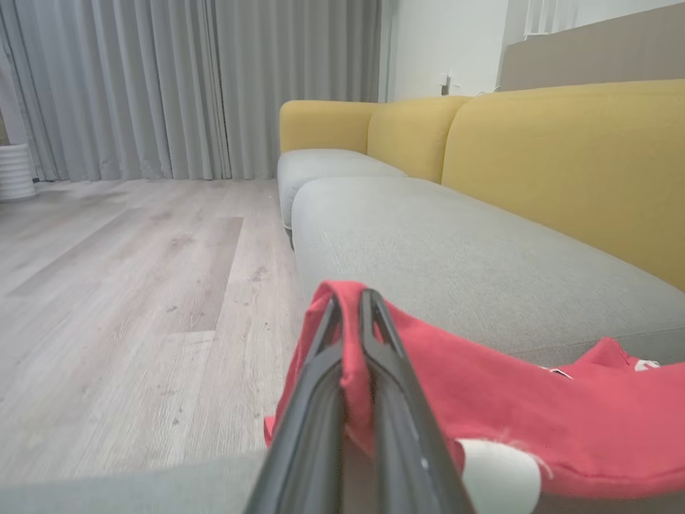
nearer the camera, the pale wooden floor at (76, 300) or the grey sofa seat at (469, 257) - The grey sofa seat
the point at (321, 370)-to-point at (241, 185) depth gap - 294 centimeters
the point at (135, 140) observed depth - 310 centimeters
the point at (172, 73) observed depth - 296 centimeters
